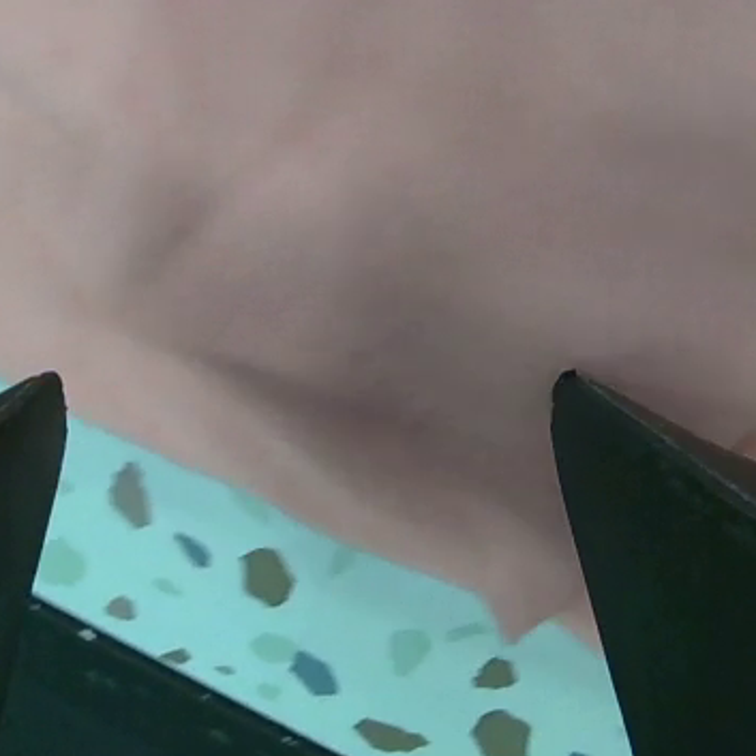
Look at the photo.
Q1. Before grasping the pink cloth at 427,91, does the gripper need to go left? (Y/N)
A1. N

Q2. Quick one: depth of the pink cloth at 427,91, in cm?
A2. I'd estimate 15 centimeters.

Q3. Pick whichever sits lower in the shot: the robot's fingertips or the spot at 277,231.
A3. The robot's fingertips are lower in the shot.

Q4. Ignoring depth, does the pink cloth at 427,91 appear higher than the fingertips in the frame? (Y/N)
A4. Y.

